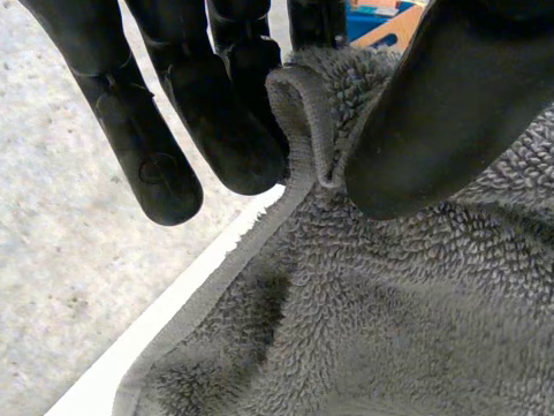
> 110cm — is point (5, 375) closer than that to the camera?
Yes.
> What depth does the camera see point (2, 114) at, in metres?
It's about 0.583m away.
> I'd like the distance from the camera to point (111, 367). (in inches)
That's 21.3in.
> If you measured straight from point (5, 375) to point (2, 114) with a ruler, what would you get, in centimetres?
Around 31.3cm, point to point.
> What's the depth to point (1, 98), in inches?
Maybe 23.2in.
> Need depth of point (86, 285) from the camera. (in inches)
23.5in.
